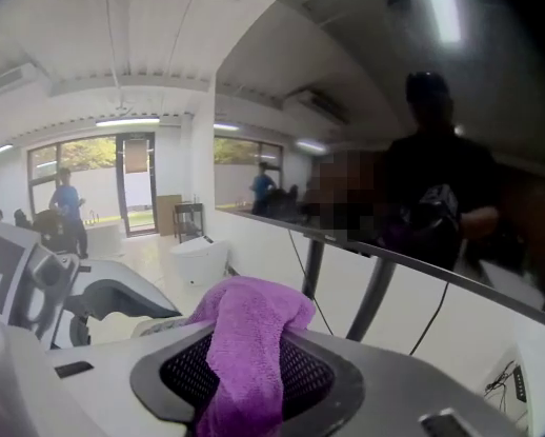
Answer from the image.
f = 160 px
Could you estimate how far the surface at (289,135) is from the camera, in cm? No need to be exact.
33cm
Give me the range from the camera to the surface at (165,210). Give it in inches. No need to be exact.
131in
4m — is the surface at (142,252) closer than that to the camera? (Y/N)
Y
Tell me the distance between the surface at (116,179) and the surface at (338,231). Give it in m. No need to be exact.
4.69m
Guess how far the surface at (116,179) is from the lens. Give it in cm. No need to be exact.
276cm
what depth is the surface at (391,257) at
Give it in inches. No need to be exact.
8in
